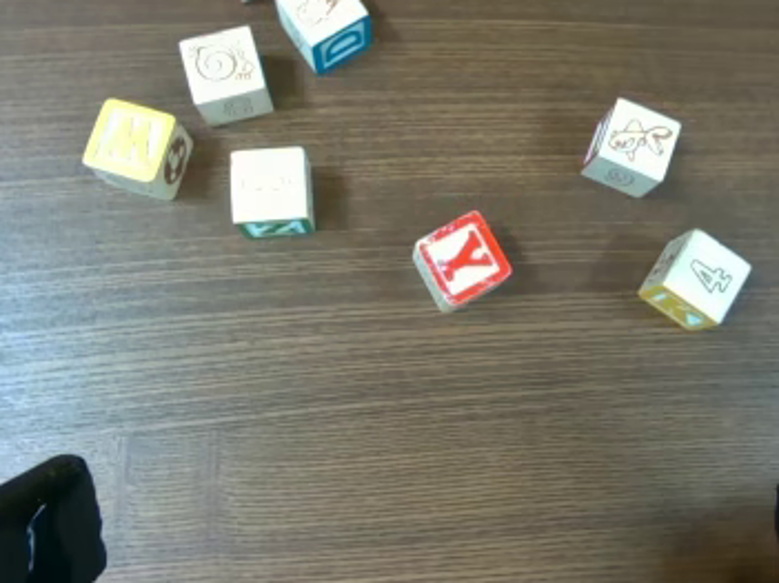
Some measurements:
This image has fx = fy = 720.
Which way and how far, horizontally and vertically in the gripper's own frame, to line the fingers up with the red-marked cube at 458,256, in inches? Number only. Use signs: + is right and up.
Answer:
0.1, -2.4
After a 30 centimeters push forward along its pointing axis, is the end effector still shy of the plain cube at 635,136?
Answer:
No.
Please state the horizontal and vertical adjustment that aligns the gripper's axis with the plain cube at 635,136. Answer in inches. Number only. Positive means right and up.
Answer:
3.1, -1.0
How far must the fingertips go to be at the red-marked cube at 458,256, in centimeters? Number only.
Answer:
19.8
